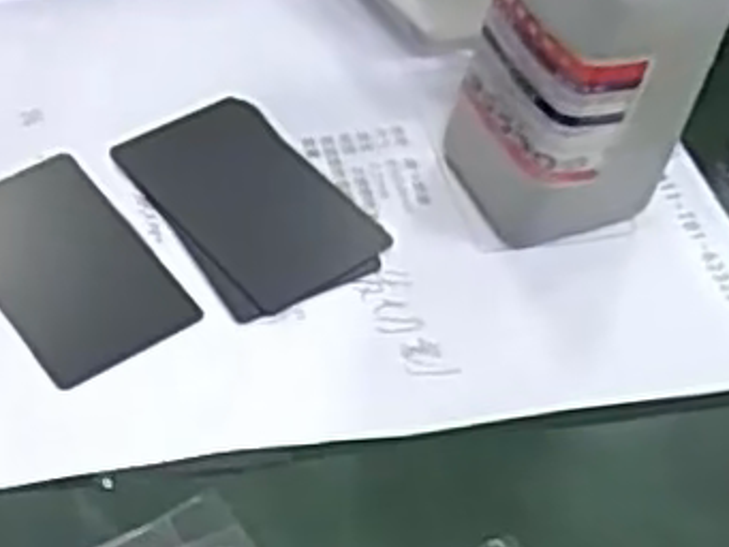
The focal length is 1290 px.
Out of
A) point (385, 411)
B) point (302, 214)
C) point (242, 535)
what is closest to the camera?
point (242, 535)

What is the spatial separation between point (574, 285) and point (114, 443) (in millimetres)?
159

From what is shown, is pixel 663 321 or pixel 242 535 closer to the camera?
pixel 242 535

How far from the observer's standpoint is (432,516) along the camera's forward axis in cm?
37.0

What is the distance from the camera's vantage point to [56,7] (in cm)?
48.7

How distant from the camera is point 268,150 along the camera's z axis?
17.99 inches

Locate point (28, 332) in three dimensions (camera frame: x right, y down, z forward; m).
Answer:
(-0.104, 0.018, 0.393)

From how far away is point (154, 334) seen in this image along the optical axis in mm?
402

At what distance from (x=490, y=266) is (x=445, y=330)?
0.033 metres

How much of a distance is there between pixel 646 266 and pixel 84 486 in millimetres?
197

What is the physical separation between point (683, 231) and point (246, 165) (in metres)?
0.144

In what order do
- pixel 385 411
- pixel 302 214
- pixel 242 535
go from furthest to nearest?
pixel 302 214 > pixel 385 411 > pixel 242 535

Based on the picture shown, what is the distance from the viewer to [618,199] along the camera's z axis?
1.457ft

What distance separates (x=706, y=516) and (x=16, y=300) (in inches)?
8.21

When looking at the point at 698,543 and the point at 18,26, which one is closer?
the point at 698,543

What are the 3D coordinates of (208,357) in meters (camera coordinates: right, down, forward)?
(-0.048, 0.026, 0.397)

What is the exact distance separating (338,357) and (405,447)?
0.036 m

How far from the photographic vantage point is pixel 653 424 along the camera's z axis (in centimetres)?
40.6

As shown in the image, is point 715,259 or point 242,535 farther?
point 715,259

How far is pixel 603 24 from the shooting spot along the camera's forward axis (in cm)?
37.8

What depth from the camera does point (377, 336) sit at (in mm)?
413

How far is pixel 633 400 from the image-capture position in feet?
1.348

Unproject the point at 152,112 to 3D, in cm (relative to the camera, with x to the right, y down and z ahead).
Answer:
(-7.5, -5.8, 45.8)
